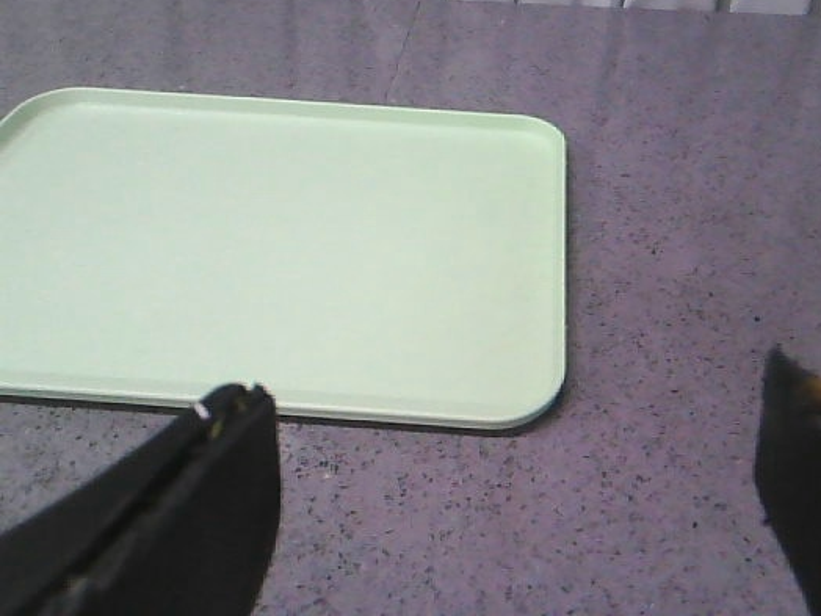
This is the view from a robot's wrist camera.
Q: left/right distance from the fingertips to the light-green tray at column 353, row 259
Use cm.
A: left: 8.6 cm
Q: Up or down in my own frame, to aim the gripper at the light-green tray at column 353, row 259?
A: down
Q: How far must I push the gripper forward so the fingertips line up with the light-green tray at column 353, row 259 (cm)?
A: 29.9 cm
